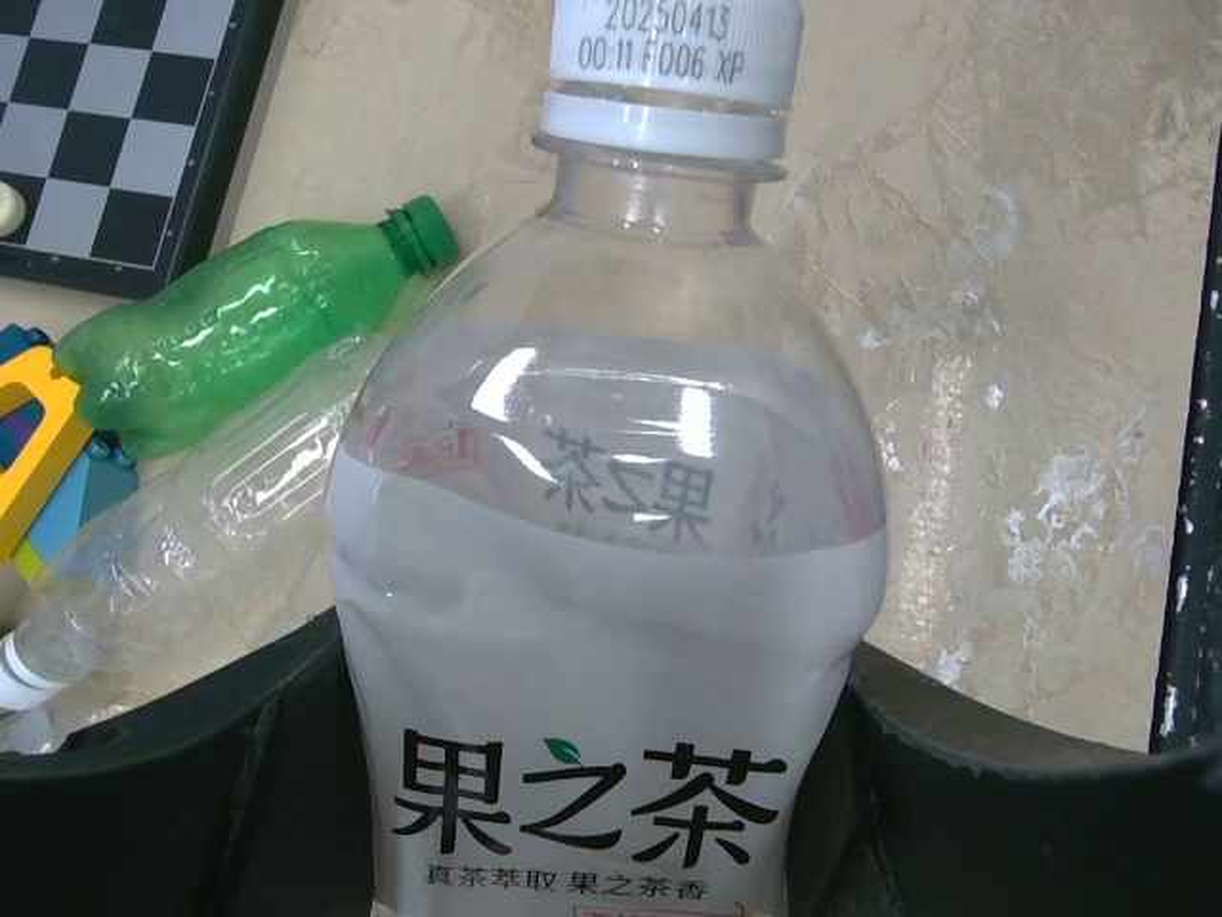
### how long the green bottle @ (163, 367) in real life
16.2 centimeters

